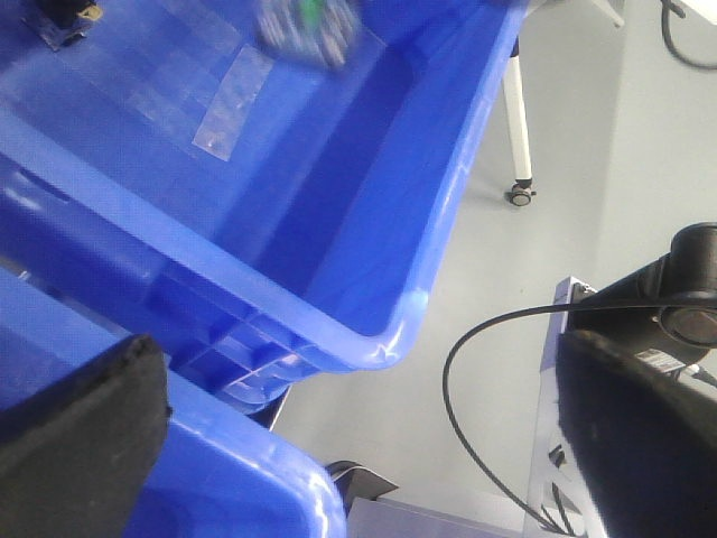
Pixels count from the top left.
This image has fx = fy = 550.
Is the blue box at (250, 207) leftward or rightward of the gripper? Reply in plain English.
=> Left!
How much more must the gripper move forward for its fingers to be level with the blue box at (250, 207) in inches? Reply in plain English.
=> Around 12.4 inches forward.
